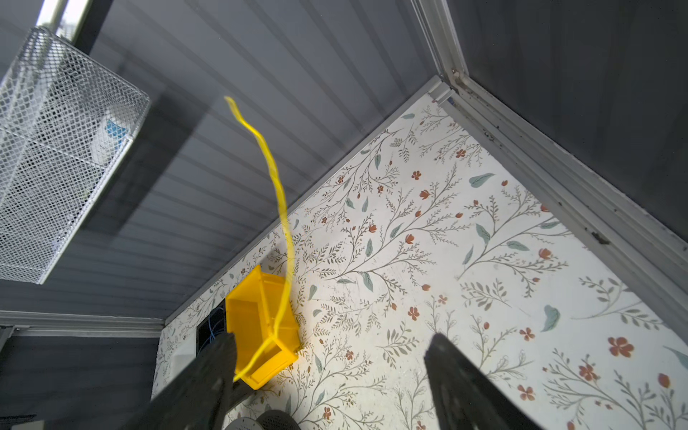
How far back from the lens is point (242, 263)? Roughly is fine.
69 centimetres

how far away is point (606, 270) from the camera in this shot
Roughly is fine.
25 centimetres

What's the 3D distance point (606, 270) to point (559, 304)? Roughly is fine.
5 centimetres

Which is at a greater distance from the camera, point (582, 283) or point (520, 257)?
point (520, 257)

Is point (559, 304) nearer to the camera than point (241, 271), or the other way round?
point (559, 304)

Is point (358, 66) more than 70 centimetres from where the picture was taken? Answer yes or no.
no

What's the distance between point (242, 263) and point (358, 66)? Roughly is fine.
55 centimetres

